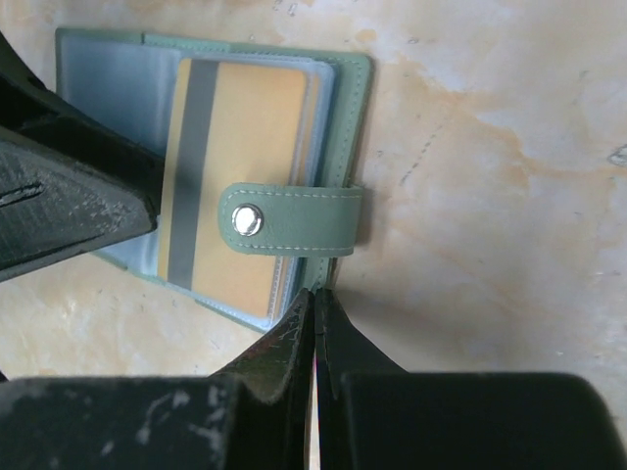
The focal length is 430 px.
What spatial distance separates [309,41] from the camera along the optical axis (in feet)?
0.48

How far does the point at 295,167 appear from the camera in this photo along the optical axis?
139mm

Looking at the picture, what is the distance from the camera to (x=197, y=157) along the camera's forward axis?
0.16 meters

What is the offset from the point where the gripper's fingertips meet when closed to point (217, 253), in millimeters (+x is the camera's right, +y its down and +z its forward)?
(-36, -15, 7)

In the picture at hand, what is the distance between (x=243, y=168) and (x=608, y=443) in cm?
13.1

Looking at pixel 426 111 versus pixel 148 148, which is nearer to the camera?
pixel 426 111

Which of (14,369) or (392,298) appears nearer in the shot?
(392,298)

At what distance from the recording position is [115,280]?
210 millimetres

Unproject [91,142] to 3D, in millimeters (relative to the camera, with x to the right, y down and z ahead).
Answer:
(-86, -36, 166)

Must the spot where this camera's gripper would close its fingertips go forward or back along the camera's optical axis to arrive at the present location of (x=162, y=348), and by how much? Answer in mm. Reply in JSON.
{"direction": "forward", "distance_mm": 49}

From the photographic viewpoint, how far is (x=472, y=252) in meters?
0.13

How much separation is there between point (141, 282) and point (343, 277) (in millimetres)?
105

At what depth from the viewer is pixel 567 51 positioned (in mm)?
108

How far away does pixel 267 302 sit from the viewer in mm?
150

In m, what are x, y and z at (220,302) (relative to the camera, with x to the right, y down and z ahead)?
(-0.034, 0.025, 0.159)

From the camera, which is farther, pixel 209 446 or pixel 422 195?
pixel 422 195

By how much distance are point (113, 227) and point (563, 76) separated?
0.458ft

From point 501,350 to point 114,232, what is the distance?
0.13m

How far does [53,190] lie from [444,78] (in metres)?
0.12

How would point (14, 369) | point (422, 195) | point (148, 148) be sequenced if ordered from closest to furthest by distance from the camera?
point (422, 195), point (148, 148), point (14, 369)

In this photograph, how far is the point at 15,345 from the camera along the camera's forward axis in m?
0.26

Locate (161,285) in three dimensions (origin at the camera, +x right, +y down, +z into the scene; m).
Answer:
(-0.069, 0.023, 0.193)

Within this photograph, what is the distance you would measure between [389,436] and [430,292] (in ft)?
0.35

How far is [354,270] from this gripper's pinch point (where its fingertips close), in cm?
1.6

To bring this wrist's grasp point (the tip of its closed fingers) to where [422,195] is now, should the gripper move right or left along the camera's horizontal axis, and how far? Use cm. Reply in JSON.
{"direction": "right", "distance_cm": 3.3}

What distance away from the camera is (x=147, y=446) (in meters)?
0.03

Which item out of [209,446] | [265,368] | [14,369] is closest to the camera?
[209,446]
